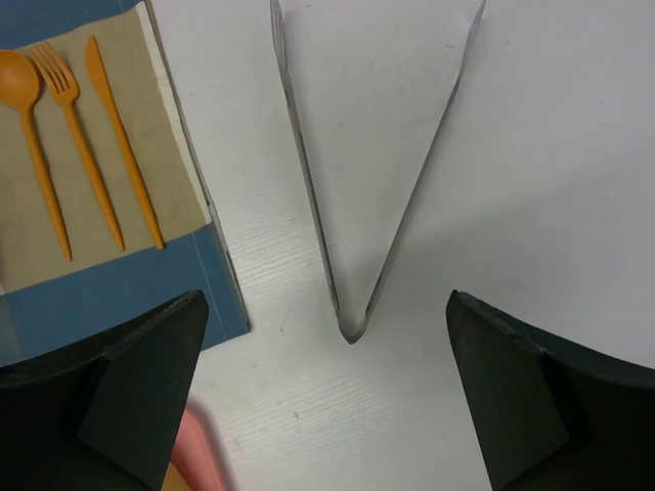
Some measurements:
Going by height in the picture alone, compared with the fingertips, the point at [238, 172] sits higher.
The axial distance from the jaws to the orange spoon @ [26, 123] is 208 mm.
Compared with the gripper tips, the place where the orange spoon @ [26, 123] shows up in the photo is higher.
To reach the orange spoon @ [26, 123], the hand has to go left.
